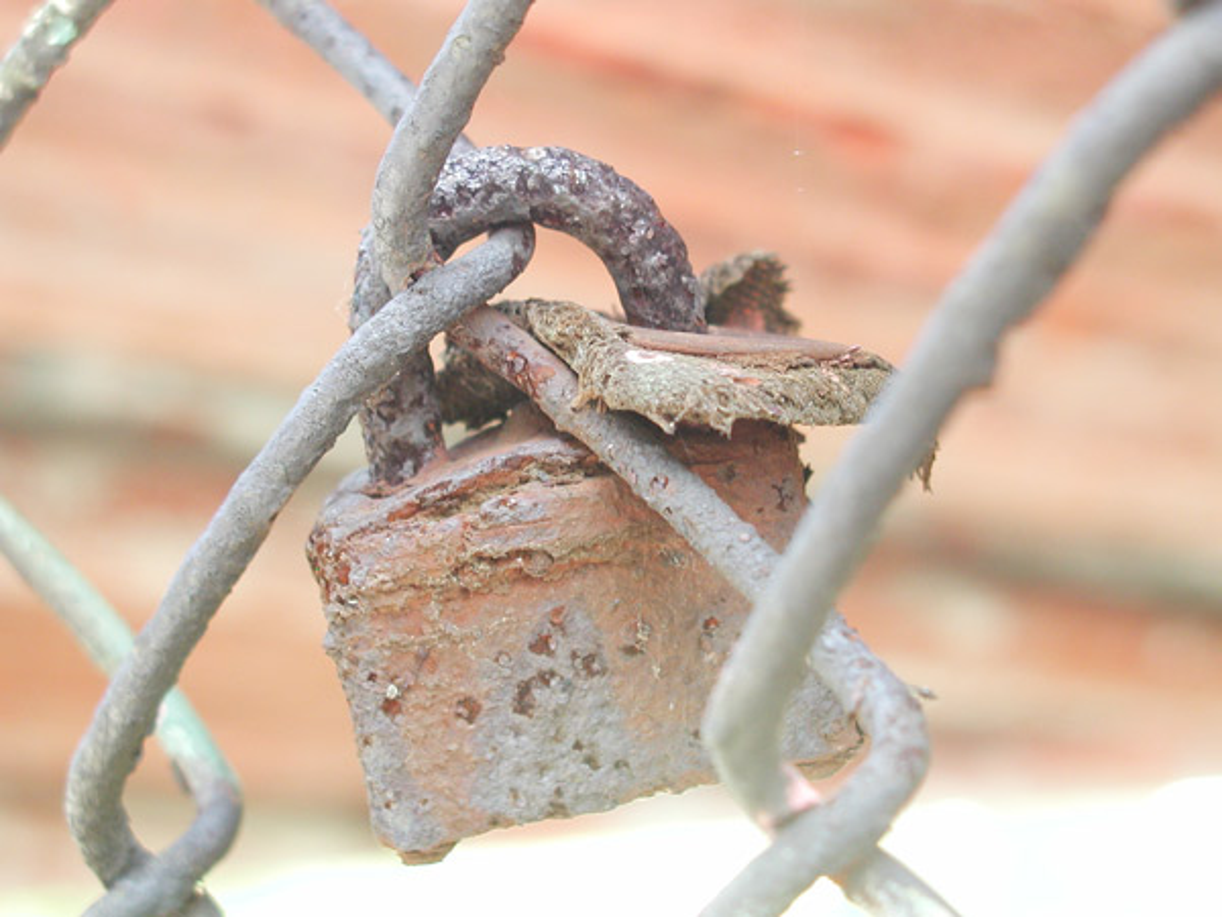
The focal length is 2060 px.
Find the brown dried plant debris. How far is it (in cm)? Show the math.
Position in the image: (709, 373)
Endpoints: (530, 329), (876, 394)
Size in the image = √((876 − 530)² + (394 − 329)²) = 352 px
Real size ≈ 2.6 cm
Depth = focal length × real size ÷ size in the image = 2060 × 2.6 ÷ 352 = 15.2 cm
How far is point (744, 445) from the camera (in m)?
0.16
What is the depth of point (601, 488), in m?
0.16
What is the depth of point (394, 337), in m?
0.15
